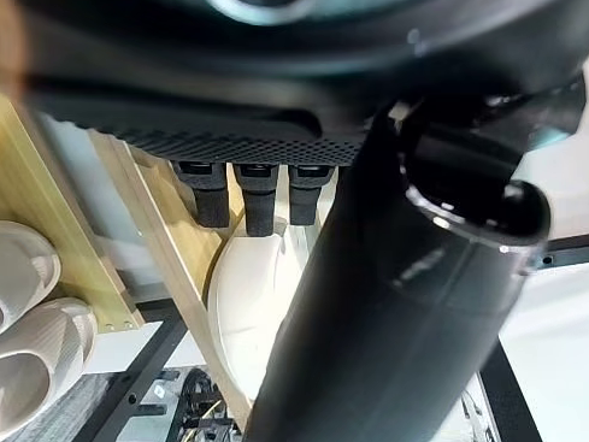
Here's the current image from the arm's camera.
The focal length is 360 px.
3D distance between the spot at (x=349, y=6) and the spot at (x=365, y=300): 4.3 cm.
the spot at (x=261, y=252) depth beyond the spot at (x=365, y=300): 13.4 cm.
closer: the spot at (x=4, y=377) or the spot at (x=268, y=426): The spot at (x=268, y=426).
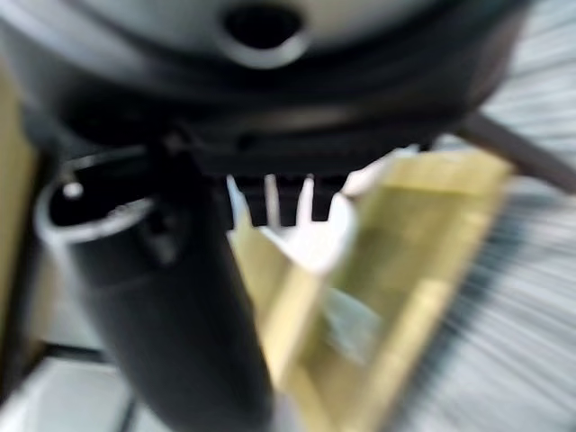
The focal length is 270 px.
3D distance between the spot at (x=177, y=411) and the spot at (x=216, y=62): 7.6 cm.
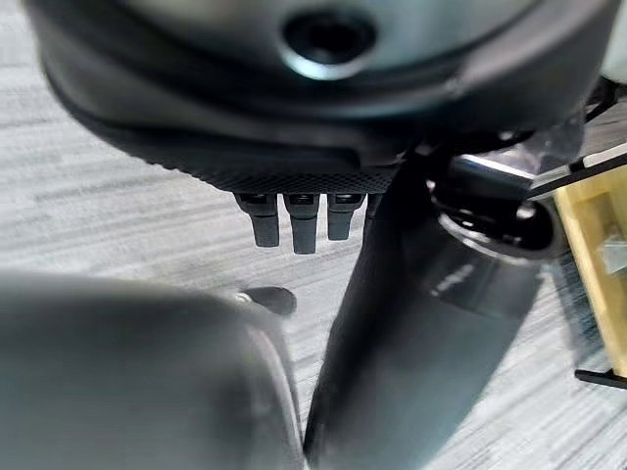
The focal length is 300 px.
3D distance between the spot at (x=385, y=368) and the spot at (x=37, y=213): 59.7 cm.
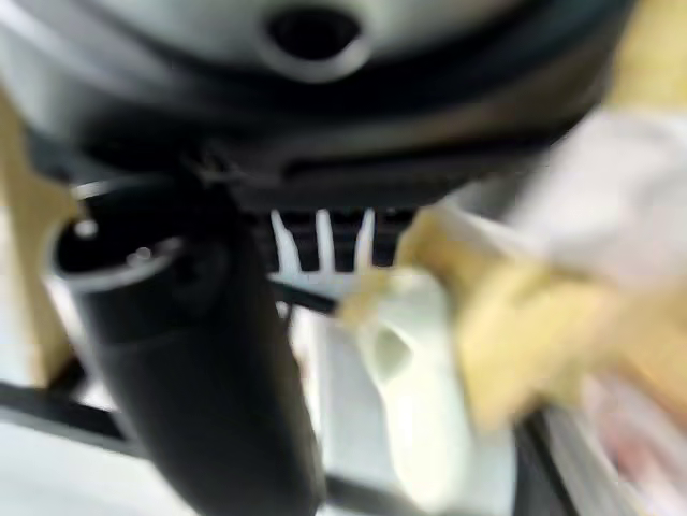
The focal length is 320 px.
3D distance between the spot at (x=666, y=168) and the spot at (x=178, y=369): 25.1 cm.
